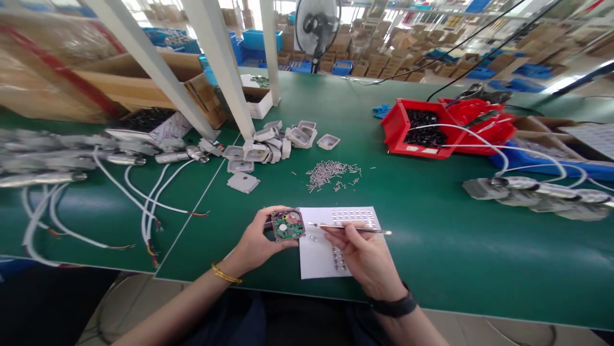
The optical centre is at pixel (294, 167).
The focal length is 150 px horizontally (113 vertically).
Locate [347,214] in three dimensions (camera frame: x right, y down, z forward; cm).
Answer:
(12.5, 14.9, 35.3)

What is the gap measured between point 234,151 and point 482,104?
0.800m

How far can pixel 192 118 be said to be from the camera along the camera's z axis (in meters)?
0.397

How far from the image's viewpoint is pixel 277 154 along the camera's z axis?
401 millimetres

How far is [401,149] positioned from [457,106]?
0.272m

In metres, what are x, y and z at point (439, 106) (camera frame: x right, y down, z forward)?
(0.484, -0.268, 0.498)

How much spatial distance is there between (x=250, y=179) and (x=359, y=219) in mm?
290

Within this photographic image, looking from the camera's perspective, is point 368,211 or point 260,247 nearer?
point 260,247

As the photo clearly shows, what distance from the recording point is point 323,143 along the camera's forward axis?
483 millimetres

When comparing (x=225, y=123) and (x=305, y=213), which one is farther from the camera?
(x=225, y=123)

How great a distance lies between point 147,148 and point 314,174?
483mm

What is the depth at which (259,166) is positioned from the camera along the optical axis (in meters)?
0.435

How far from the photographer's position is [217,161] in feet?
1.469

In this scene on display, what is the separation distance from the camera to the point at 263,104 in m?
0.536

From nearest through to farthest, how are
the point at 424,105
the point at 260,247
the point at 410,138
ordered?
the point at 260,247
the point at 410,138
the point at 424,105

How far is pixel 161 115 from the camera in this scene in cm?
43.3

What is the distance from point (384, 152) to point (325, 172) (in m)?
0.244

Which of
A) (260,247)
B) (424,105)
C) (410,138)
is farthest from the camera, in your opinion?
(424,105)

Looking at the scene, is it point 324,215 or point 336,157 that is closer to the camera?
point 324,215

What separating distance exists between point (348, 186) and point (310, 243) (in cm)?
20.3

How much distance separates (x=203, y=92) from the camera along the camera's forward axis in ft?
1.333

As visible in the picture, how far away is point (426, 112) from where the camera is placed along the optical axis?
0.515m

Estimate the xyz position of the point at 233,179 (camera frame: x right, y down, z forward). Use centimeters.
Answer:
(-15.5, 4.4, 37.6)
